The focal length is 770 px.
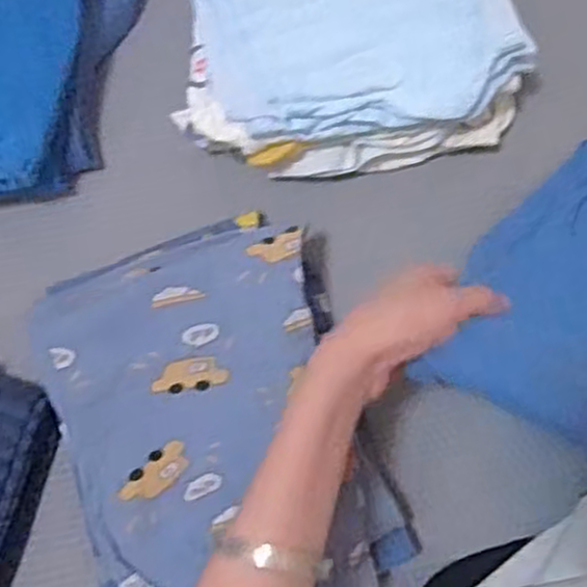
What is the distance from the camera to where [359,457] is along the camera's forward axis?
1.658 ft

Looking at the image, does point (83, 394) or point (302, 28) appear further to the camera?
point (302, 28)

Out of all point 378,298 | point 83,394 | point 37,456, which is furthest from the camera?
point 37,456

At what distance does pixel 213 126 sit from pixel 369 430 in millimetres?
244

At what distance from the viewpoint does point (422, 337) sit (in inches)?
16.51

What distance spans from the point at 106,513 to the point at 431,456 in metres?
0.22

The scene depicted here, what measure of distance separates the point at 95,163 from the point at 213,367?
0.668 feet

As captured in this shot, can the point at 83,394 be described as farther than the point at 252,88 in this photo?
No

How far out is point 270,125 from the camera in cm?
54.4

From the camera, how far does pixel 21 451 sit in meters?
0.55

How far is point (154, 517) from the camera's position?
0.49 metres

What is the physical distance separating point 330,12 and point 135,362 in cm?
29.4

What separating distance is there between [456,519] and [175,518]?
192mm

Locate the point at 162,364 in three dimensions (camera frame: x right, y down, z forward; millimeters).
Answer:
(-84, 44, 521)

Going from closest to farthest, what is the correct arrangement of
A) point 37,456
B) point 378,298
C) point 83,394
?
point 378,298 < point 83,394 < point 37,456

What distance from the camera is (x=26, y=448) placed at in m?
0.55

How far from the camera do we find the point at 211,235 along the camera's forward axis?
54.4 cm

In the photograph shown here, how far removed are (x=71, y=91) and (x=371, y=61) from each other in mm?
227

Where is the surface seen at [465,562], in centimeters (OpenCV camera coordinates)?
(11.8, 18.0, 53.9)

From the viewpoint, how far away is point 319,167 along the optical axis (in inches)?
22.77

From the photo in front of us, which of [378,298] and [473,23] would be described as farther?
[473,23]

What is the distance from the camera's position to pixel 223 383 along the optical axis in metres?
0.52

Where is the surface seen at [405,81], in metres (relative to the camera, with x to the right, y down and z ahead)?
(0.082, -0.155, 0.548)
